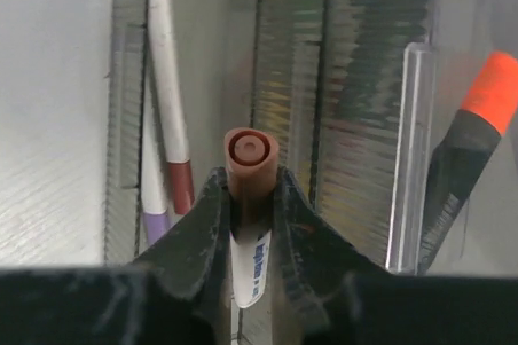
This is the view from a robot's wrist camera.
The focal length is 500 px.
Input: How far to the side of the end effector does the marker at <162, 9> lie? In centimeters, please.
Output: left 4.8 centimeters
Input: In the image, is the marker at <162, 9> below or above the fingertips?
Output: above
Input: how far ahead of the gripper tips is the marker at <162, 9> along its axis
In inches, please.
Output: ~4.7 inches
